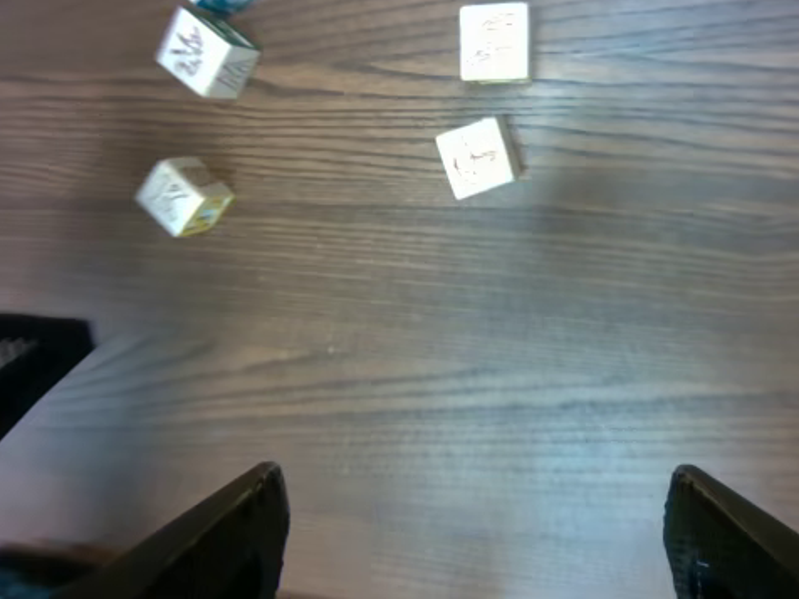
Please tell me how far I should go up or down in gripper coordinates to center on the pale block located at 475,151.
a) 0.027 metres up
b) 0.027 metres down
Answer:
a
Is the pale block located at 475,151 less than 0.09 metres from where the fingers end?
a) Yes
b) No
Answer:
b
